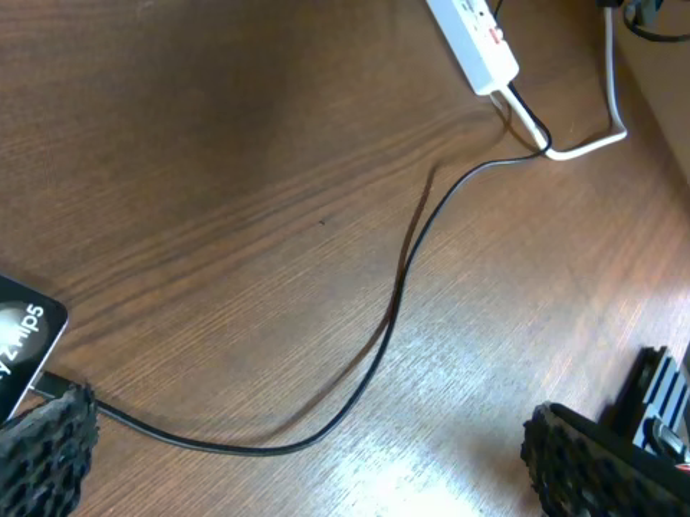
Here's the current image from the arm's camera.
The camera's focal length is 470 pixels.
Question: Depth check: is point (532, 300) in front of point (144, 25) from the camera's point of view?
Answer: No.

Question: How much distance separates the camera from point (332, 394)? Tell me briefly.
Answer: Point (332, 394) has a depth from the camera of 298 mm.

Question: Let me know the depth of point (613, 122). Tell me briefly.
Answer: From the lens, point (613, 122) is about 649 mm away.

